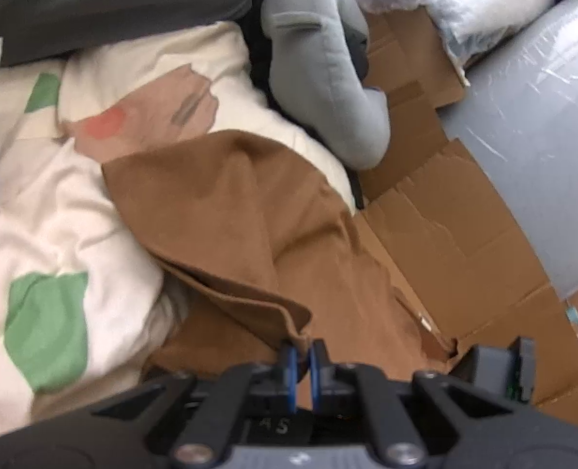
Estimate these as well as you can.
<question>How far back from the spot at 448,402 is the spot at 347,8 along the optical axis? [mm]</question>
<answer>354</answer>
<question>how far is the spot at 34,277 from the spot at 347,8 in real life
[mm]</question>
<answer>486</answer>
<question>What is the depth value of the spot at 545,406? [mm]</question>
<answer>494</answer>
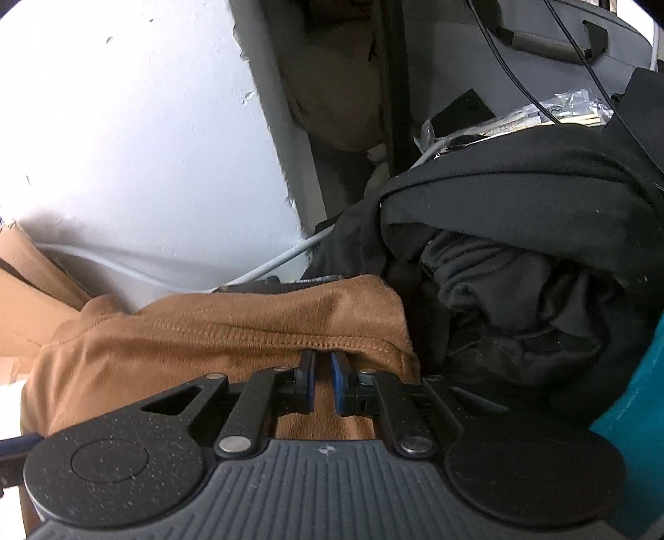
<question>How far back from the spot at 484,202 is the spot at 142,243 along the optical axis? [mm]</question>
<answer>90</answer>
<question>how far is the spot at 495,224 from the spot at 211,414 in real life
[mm]</question>
<answer>127</answer>
<question>What is the depth value of the spot at 430,404? [mm]</question>
<answer>82</answer>
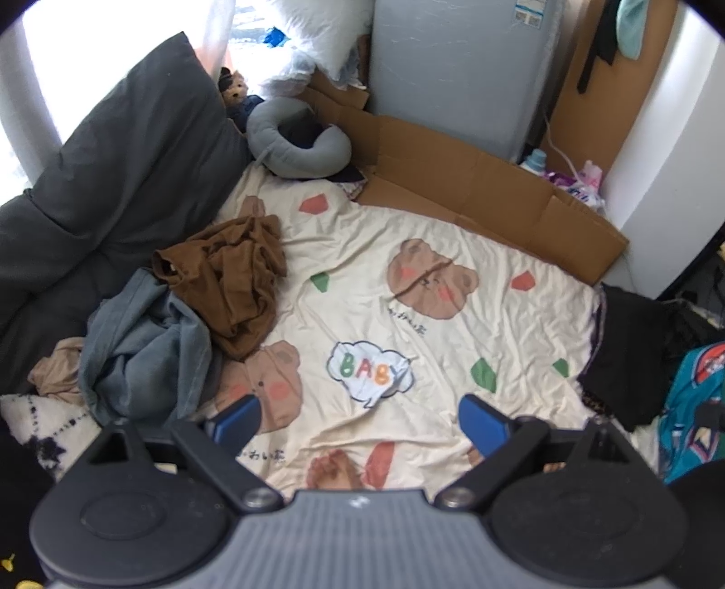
<question>how far is the spot at 286,514 from the spot at 544,138 in real life
[mm]</question>
<answer>1146</answer>
<question>What is the depth value of the spot at 544,138? [mm]</question>
<answer>830</answer>
